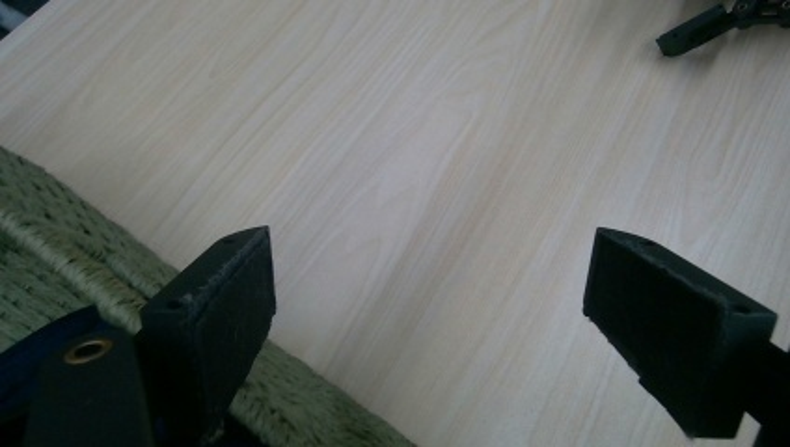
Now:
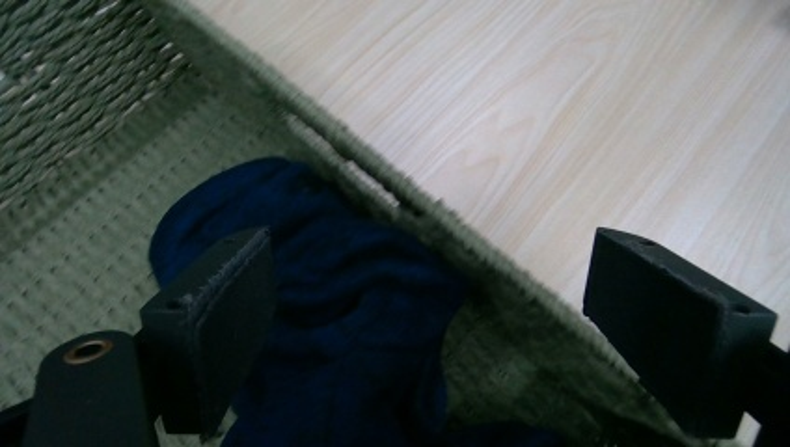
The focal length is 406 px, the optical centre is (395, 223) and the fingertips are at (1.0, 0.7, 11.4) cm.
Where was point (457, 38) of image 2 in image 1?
[328, 108]
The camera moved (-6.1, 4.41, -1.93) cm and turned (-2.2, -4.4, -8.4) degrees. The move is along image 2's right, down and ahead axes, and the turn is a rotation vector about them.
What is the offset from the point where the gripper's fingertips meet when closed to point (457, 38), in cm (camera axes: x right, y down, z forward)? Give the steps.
Match in image 1: (328, 108)
Lens distortion: small
Without the rotation = (328, 108) rotated by (2.2, 4.4, 8.4) degrees = (378, 86)
Parallax in x = 378 − 457 = -79 px
Pixels from centre = 378 − 395 = -17 px
Depth = (focal length × move right − pixels from centre × move ahead) ÷ parallax = (406 × (-6.1) − (-17) × (-1.93)) ÷ (-79) = (-2476.6 − 32.81) ÷ (-79) = -2509.41 ÷ (-79) = 31.8 cm
Right of the camera ≈ 4.9 cm
Down from the camera ≈ -14.7 cm
Offset = (right, down, depth) − fingertips = (4.9, -14.7, 31.8) − (1.0, 0.7, 11.4) = (3.9, -15.4, 20.4) cm
If I closed now, would that point be between the fingertips? no
